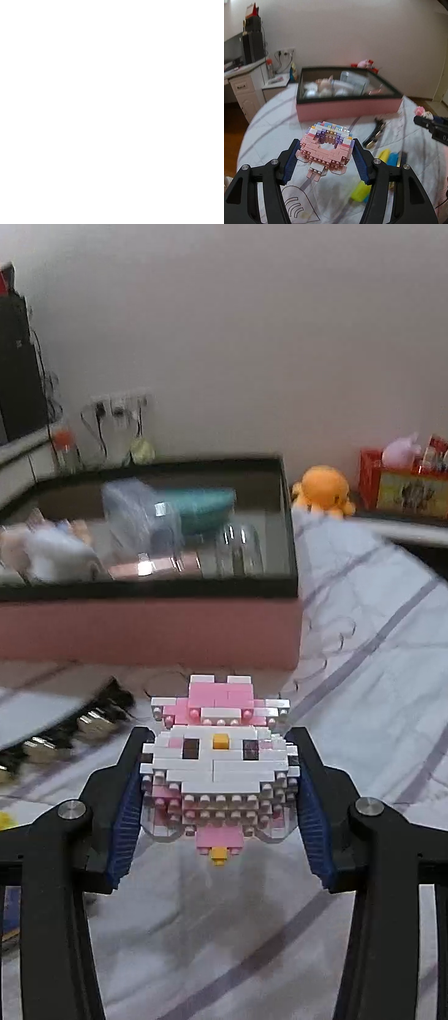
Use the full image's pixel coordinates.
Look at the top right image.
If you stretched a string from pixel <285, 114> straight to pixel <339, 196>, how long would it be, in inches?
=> Taking depth into account, pixel <285, 114> and pixel <339, 196> are 8.2 inches apart.
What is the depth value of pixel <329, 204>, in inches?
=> Looking through the camera, pixel <329, 204> is about 4.0 inches away.
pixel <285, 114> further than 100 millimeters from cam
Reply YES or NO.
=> YES
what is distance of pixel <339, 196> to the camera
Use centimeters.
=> The z-distance from the camera to pixel <339, 196> is 11.4 centimeters.
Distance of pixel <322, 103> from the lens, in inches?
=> Looking through the camera, pixel <322, 103> is about 8.3 inches away.
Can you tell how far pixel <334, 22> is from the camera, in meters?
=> The distance from the camera to pixel <334, 22> is 0.963 meters.
